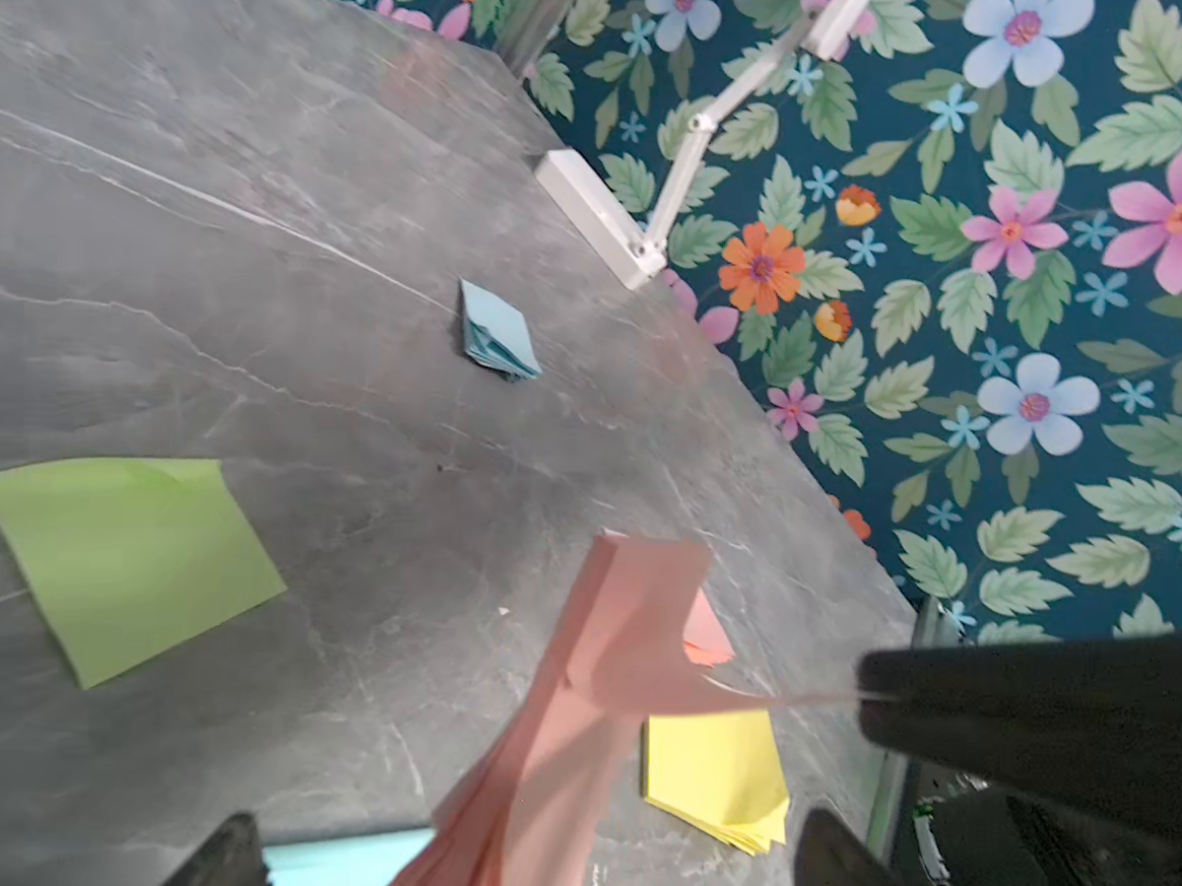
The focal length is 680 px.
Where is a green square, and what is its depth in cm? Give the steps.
Location: (140, 553)
Edges: (88, 458), (181, 641)
Size in pixels = sqrt((181 - 88)**2 + (641 - 458)**2) = 205 px
Physical size ~ 7.1 cm
Distance from the camera = focal length * physical size / size in pixels = 680 * 7.1 / 205 = 23.6 cm
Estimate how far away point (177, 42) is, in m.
0.413
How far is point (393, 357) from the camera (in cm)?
37.8
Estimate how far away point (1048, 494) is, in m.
0.650
